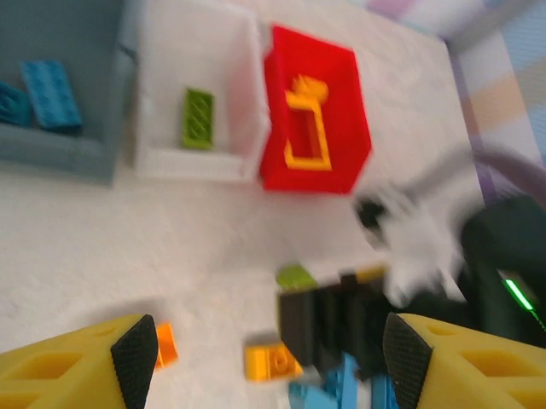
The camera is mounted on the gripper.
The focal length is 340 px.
Which of these is closer to the viewer: the green brick at (x=198, y=118) or the white container at (x=163, y=163)? The white container.
the surface at (x=37, y=179) or the surface at (x=472, y=272) nearer to camera The surface at (x=472, y=272).
Say whether the surface at (x=309, y=173) is located less than 30 centimeters from the camera that shot this. Yes or no? No.
How far is the white container at (x=163, y=163) from the surface at (x=221, y=181)? 8 centimeters.
Is the surface at (x=221, y=181) less than 21 centimeters out from the lens? Yes or no? No.
i need the depth for the surface at (x=232, y=80) 39 centimeters.
If I'm looking through this camera, how far away is the surface at (x=169, y=36)? 37 centimeters.
Along the viewing direction, how far away is the surface at (x=41, y=36)? 33 centimeters.
